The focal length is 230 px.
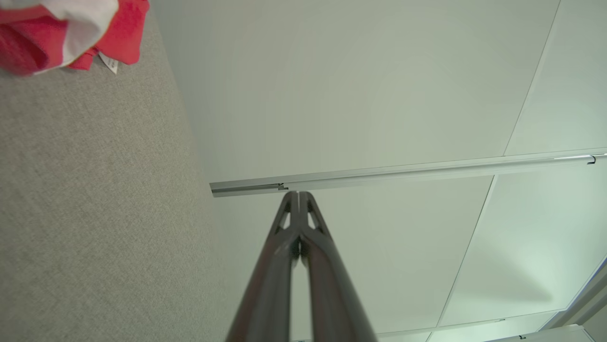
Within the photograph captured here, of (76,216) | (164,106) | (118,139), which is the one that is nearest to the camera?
(76,216)

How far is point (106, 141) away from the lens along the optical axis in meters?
0.19

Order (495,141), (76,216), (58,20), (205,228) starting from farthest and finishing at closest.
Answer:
(495,141)
(205,228)
(76,216)
(58,20)

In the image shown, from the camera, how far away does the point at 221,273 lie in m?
0.44

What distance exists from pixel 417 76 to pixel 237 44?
42.6 cm

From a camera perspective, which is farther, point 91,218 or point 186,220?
point 186,220

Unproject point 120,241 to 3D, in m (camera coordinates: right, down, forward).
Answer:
(-0.153, 0.066, 0.195)

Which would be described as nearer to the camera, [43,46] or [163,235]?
[43,46]

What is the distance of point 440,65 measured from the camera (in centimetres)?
54.6

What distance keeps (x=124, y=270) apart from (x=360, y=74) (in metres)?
0.55

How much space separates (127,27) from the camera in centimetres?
18.4

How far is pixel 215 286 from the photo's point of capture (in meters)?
0.40

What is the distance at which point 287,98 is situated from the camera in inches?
22.68

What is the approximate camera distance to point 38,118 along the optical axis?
0.456 ft

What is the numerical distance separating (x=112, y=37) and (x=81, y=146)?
0.281 feet

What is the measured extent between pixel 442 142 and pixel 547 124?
0.998 ft

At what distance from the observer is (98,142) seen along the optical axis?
184mm

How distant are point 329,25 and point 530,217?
920mm

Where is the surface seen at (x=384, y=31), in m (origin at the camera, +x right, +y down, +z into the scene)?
(0.187, -0.294, 0.511)

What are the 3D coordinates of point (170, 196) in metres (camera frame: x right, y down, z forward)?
(-0.157, 0.039, 0.283)

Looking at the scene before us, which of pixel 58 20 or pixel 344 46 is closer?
pixel 58 20

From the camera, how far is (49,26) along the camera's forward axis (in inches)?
4.56

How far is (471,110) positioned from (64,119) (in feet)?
2.51
